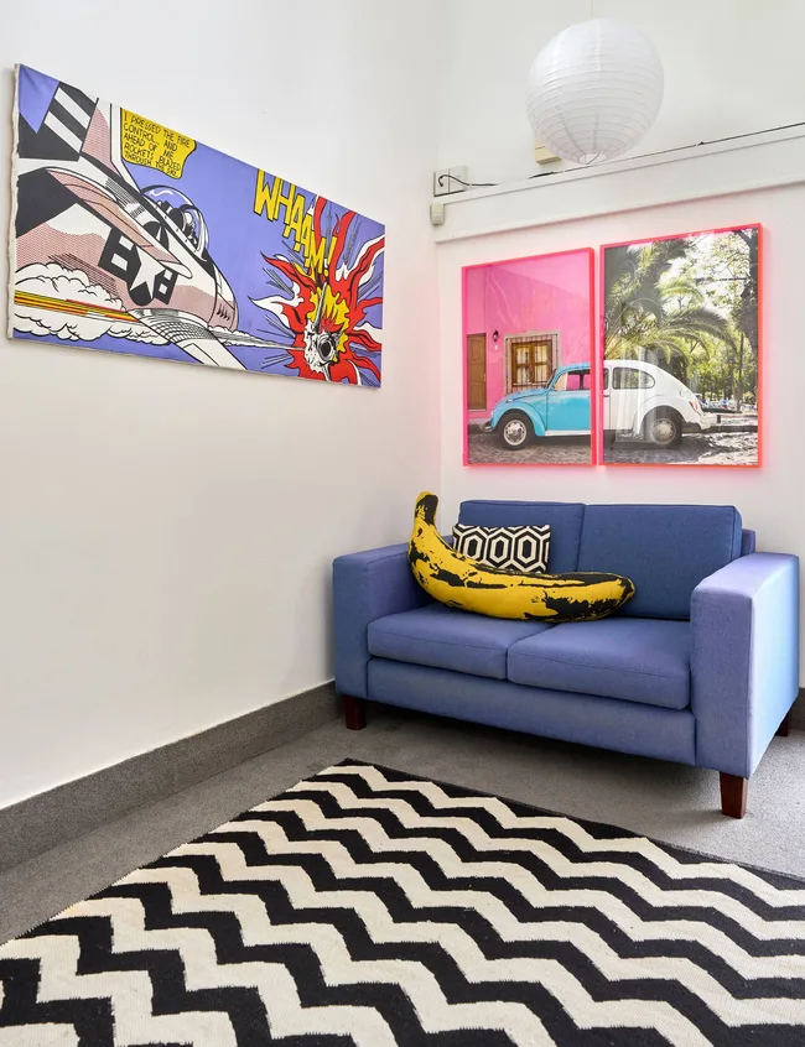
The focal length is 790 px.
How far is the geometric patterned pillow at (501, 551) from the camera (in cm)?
315.8
